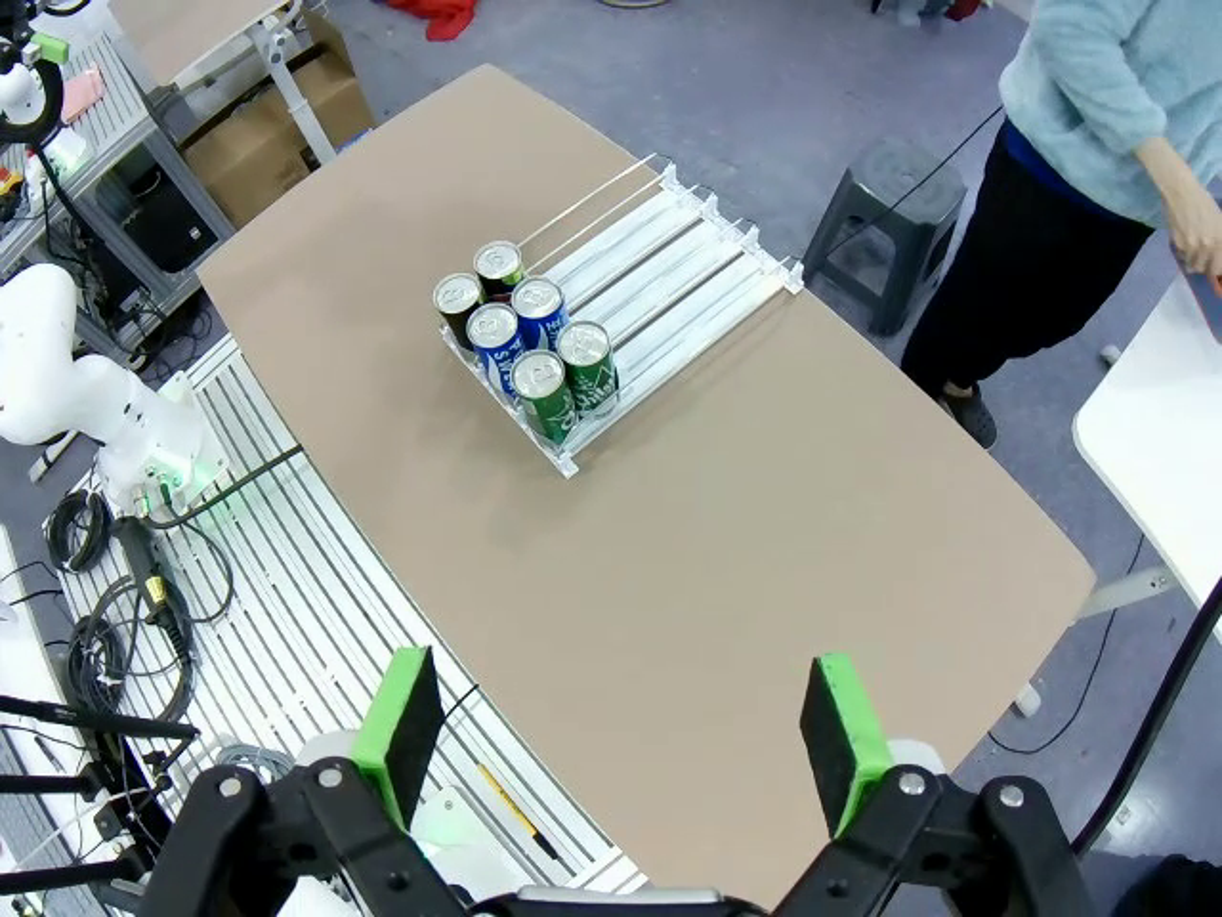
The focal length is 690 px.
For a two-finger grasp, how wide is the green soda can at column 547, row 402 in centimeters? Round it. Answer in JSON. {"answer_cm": 5}
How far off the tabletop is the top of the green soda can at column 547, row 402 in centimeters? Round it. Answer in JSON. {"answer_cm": 14}
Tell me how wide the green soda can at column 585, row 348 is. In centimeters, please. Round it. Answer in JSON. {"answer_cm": 5}
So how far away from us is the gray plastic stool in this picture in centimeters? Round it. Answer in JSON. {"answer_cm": 141}
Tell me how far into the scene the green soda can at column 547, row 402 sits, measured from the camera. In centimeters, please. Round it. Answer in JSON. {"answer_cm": 65}
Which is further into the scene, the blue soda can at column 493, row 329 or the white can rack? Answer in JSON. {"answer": "white can rack"}
